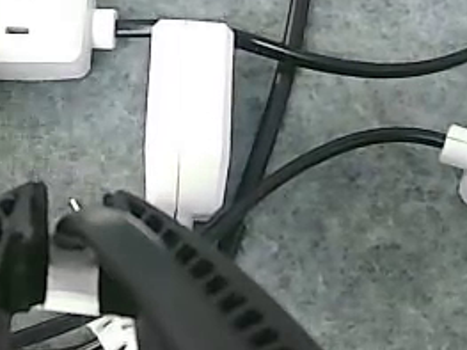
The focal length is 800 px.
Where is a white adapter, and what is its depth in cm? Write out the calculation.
Position in the image: (189, 111)
Opposite edges: (146, 120), (231, 124)
Apparent size = √((231 - 146)² + (124 - 120)²) = 85 px
True size ≈ 2.1 cm
Distance = focal length · true size / apparent size = 800 · 2.1 / 85 = 19.8 cm
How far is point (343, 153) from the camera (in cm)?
21.9
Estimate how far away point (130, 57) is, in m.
0.235
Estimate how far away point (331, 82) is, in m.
0.226
